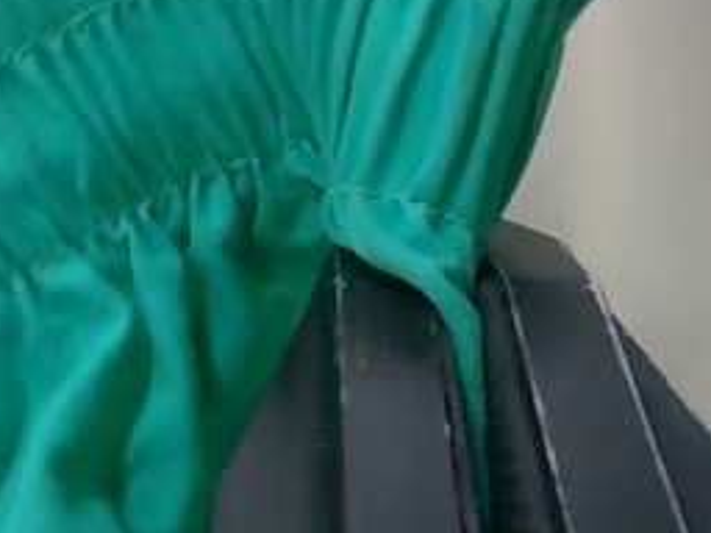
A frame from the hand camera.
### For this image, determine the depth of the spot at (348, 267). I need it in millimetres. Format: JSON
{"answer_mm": 75}

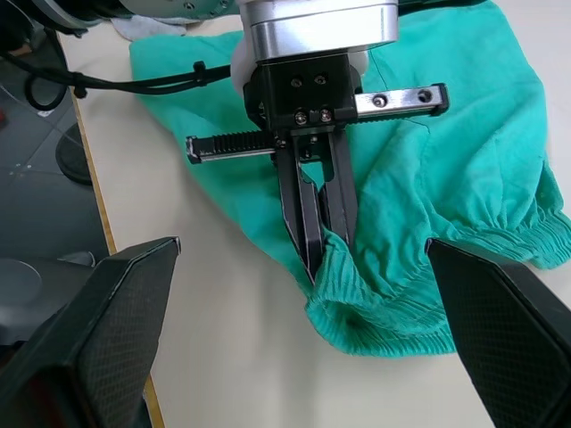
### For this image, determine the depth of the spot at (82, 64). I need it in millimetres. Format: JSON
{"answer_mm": 345}

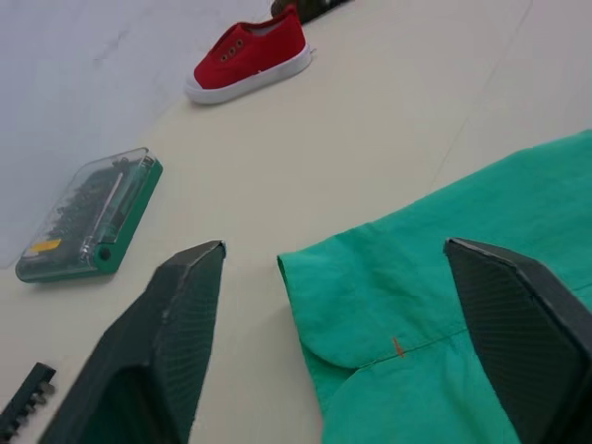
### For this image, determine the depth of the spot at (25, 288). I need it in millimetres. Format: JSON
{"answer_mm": 394}

